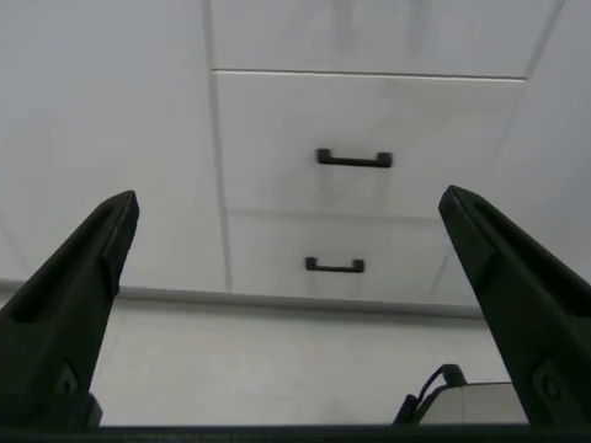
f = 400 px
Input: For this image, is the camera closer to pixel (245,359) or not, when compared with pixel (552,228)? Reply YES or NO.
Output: NO
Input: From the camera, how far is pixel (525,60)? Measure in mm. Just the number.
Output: 471
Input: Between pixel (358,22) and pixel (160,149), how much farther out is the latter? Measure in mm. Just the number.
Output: 100
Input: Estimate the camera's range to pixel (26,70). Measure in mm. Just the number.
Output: 479
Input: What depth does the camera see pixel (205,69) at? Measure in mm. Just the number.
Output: 476
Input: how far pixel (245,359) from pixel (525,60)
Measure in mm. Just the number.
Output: 623
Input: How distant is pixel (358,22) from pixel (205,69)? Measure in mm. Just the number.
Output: 183
